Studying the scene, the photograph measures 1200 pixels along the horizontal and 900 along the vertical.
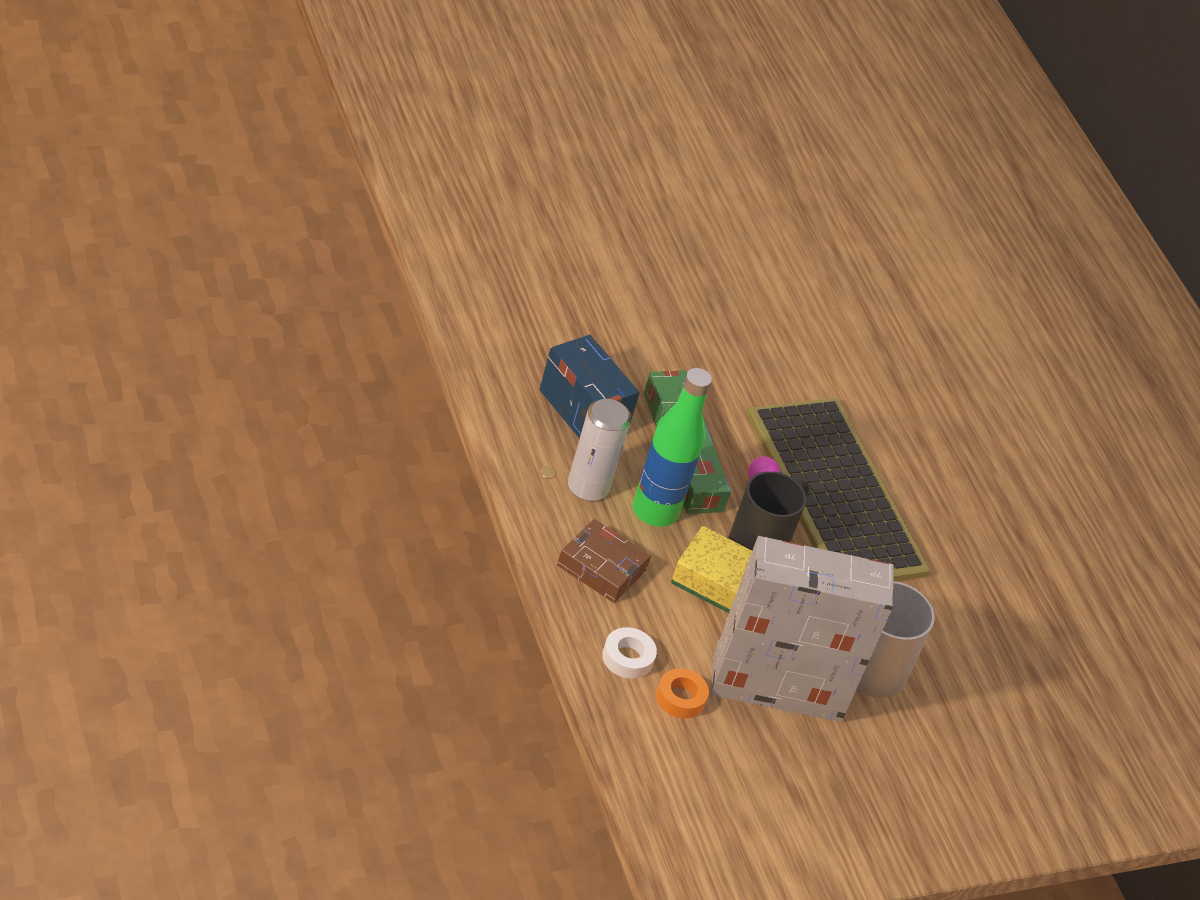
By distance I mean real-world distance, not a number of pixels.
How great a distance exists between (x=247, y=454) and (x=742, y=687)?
4.987 ft

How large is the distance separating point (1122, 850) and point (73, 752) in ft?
5.277

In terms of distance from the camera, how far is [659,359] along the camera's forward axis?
3.287 m

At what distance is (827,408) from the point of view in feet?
10.705

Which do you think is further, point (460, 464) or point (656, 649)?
point (460, 464)

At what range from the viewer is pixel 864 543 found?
122.37 inches

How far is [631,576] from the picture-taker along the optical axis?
2.979 meters

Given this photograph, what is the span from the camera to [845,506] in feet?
10.321

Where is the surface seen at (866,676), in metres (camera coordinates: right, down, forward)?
(0.312, 0.265, 2.940)

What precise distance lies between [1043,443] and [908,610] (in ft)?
1.540

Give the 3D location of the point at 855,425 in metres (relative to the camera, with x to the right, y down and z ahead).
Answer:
(0.333, -0.032, 3.277)

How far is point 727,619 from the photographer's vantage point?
290.6 cm

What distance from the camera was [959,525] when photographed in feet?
10.461

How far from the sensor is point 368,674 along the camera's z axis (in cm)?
392.3

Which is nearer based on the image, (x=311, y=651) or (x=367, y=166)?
(x=367, y=166)

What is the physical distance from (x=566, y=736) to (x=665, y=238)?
34.73 inches

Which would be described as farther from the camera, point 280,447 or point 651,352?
point 280,447

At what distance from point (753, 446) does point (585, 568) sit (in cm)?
35.0

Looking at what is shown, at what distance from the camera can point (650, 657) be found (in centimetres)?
290.8

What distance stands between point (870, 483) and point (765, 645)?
16.40 inches

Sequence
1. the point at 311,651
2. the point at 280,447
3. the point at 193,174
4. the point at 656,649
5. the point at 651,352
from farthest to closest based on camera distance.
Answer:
the point at 193,174
the point at 280,447
the point at 311,651
the point at 651,352
the point at 656,649

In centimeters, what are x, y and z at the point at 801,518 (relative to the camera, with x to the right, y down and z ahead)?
(25.1, 8.5, 312.9)

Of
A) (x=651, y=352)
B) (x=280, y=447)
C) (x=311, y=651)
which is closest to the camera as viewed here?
(x=651, y=352)
